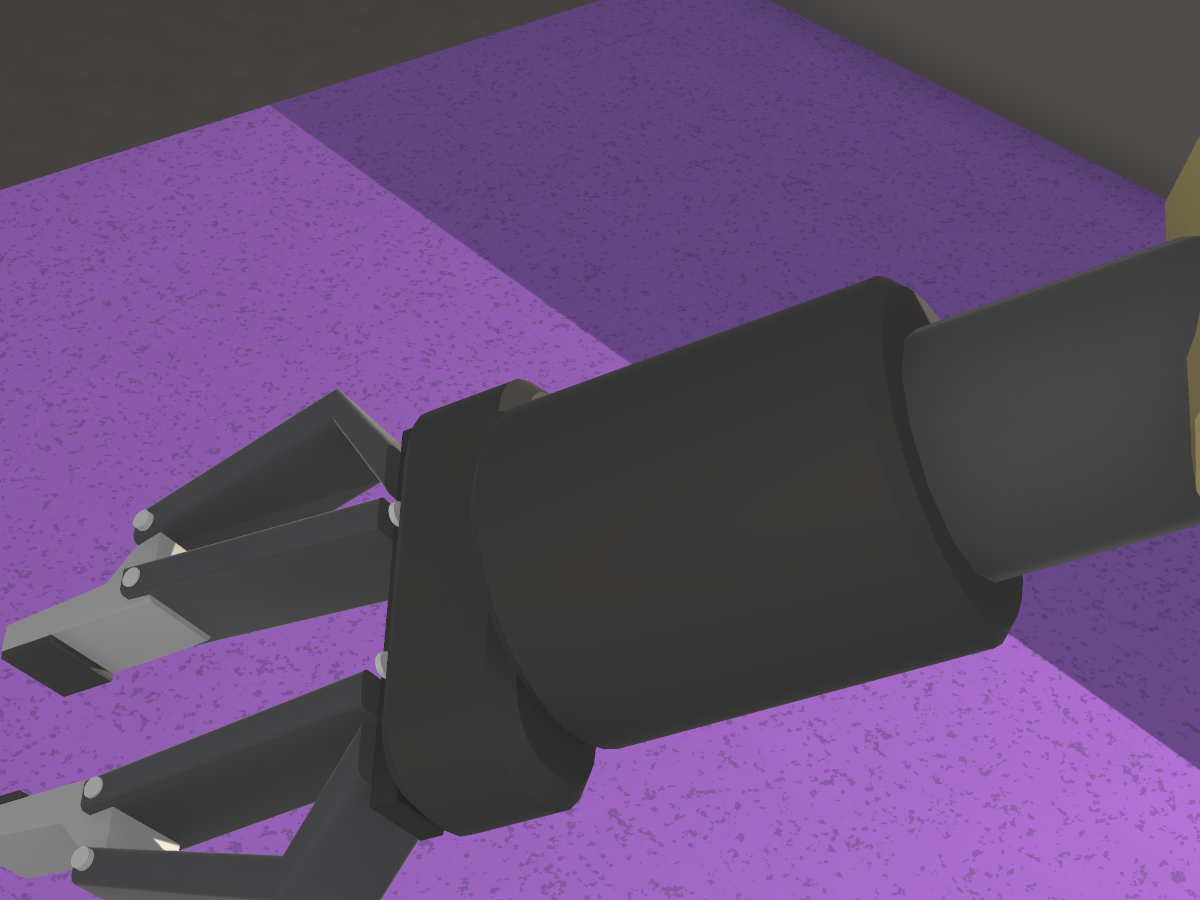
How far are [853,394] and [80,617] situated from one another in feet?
0.642

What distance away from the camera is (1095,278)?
0.314 meters

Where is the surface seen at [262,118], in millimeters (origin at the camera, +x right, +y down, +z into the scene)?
(-233, -228, 1341)

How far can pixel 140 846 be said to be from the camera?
389 mm

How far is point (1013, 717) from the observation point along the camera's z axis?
89.3cm

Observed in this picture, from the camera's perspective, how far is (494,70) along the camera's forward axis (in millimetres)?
1408

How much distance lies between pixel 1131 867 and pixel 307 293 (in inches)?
23.29

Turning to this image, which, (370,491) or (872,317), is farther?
(370,491)

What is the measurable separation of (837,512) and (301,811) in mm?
572

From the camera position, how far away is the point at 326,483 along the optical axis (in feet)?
1.393

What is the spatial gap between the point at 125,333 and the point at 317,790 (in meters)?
0.785

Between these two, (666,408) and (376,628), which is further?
(376,628)

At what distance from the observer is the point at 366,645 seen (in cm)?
92.2

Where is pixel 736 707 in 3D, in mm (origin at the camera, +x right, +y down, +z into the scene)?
(24, 45, 342)

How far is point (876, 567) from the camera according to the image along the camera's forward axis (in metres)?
0.311

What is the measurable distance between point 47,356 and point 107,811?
76.3 centimetres

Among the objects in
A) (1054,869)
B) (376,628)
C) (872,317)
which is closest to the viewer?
(872,317)

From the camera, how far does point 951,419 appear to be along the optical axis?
313 millimetres

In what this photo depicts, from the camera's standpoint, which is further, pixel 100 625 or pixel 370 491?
pixel 370 491

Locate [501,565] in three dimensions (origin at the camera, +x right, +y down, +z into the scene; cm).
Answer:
(-1.7, 2.0, 33.6)

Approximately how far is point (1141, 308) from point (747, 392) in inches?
2.52

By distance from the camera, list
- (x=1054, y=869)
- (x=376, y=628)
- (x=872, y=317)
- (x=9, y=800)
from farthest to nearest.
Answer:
(x=376, y=628) > (x=1054, y=869) > (x=9, y=800) > (x=872, y=317)

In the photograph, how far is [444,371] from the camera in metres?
1.104
